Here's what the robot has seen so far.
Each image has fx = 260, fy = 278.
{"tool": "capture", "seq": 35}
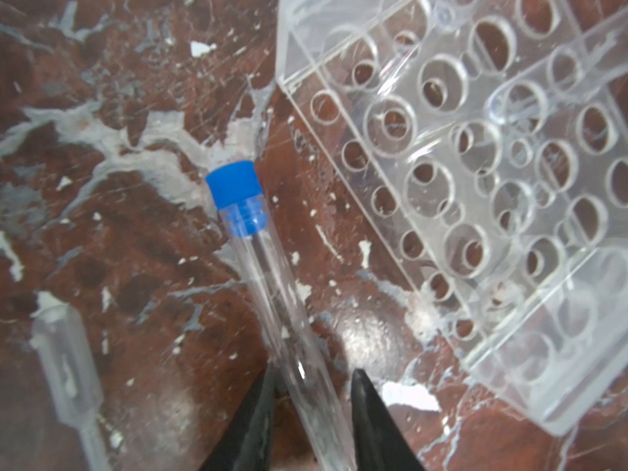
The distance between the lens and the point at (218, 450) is 0.06 meters.
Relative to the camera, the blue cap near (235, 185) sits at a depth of 0.08 meters.
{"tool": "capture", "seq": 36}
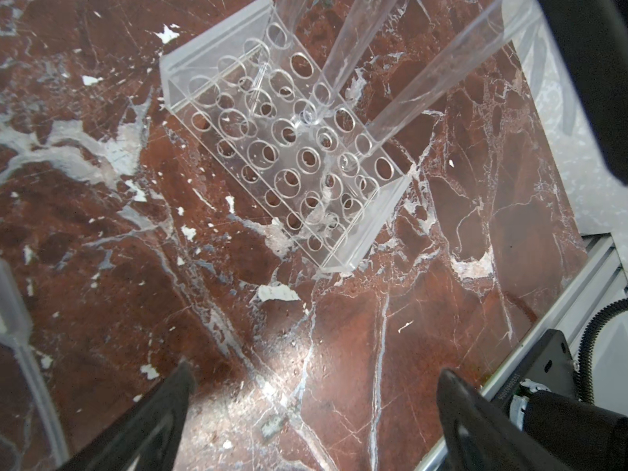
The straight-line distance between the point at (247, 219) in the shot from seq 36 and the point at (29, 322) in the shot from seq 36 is 0.11 meters.
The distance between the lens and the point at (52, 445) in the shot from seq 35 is 0.09 meters.
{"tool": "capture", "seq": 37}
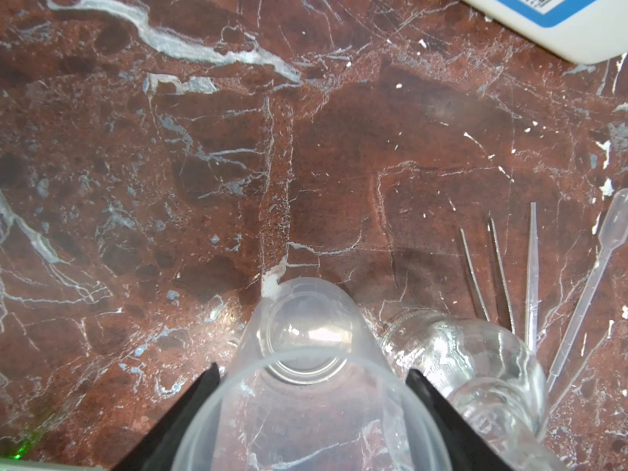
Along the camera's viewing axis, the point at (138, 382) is 0.15 meters out.
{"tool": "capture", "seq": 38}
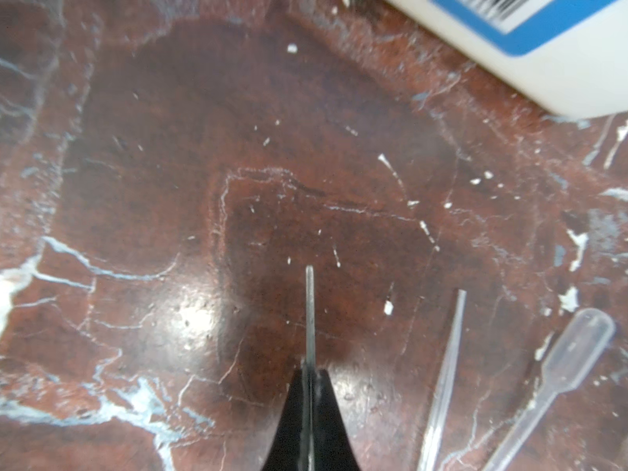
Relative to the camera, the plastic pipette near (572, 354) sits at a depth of 0.12 meters.
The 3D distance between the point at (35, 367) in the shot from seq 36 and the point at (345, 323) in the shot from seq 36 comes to 0.16 meters.
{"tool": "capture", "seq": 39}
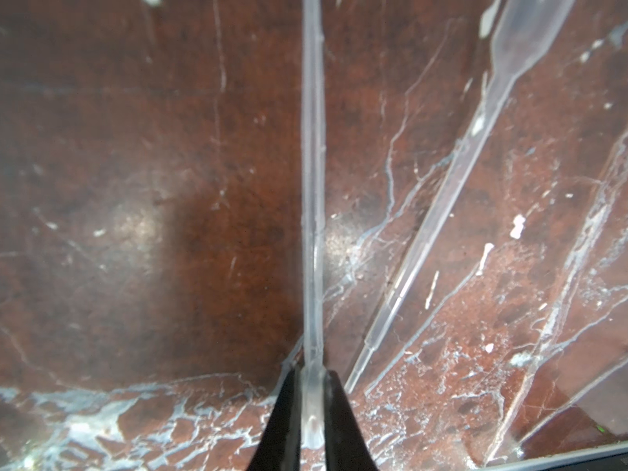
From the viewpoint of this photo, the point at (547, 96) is 0.08 meters away.
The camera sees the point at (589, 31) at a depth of 0.07 meters.
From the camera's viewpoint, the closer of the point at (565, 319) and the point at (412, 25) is the point at (412, 25).
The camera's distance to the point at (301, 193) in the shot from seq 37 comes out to 0.15 meters.
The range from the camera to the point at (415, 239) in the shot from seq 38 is 0.11 meters.
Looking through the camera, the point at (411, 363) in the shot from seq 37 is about 0.13 meters away.
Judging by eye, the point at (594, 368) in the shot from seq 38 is 0.12 meters from the camera.
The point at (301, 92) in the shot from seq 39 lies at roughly 0.06 meters from the camera.
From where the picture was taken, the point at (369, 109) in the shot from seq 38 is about 0.10 meters away.
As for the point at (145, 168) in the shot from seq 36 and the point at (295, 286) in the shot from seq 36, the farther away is the point at (295, 286) in the shot from seq 36.
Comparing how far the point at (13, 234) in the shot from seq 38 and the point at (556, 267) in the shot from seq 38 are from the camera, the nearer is the point at (13, 234) in the shot from seq 38.
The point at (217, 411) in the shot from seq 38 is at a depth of 0.10 meters.
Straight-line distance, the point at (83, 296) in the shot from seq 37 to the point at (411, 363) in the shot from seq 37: 0.18 meters.
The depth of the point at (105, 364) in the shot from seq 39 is 0.08 meters.
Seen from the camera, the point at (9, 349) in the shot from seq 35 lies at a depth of 0.08 meters.
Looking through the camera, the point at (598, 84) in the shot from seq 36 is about 0.06 meters away.
